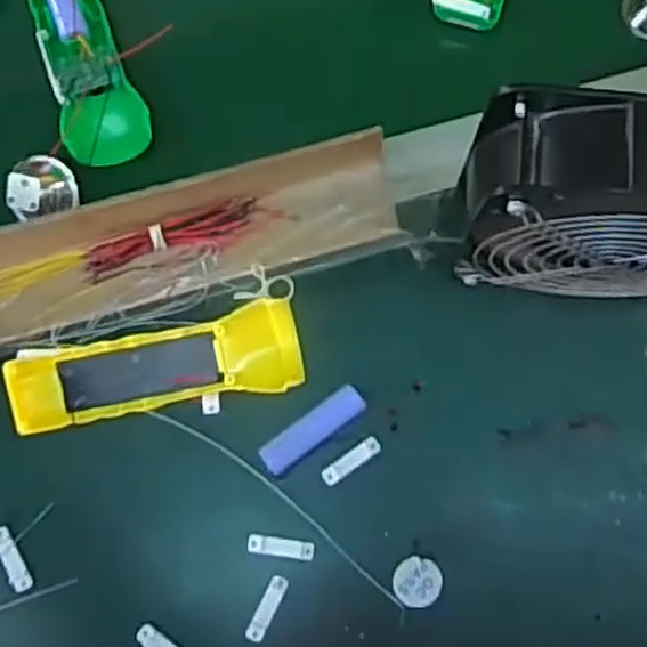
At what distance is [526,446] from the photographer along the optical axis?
0.486m

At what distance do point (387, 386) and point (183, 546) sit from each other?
166 millimetres

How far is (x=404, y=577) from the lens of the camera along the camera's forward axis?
1.538 ft

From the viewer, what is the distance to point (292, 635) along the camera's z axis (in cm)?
49.7

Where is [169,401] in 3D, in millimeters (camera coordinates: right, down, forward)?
(-90, 45, 482)

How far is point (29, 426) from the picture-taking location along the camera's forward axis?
0.469m

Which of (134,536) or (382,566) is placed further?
(134,536)

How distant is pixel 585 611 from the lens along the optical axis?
0.464 meters

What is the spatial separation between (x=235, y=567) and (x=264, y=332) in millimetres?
153

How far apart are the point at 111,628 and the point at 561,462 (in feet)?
0.957

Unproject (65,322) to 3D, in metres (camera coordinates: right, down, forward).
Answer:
(-0.152, -0.001, 0.491)

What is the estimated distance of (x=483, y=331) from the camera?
1.626ft

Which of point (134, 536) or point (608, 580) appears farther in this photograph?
point (134, 536)

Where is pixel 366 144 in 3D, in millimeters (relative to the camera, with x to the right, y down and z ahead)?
(25, -102, 471)

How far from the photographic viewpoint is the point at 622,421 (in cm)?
48.4

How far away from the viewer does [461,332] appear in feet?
1.624

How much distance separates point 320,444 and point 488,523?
0.364 feet

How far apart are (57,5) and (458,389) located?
341 mm

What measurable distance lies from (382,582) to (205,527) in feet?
0.402

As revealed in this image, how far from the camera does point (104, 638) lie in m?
0.498
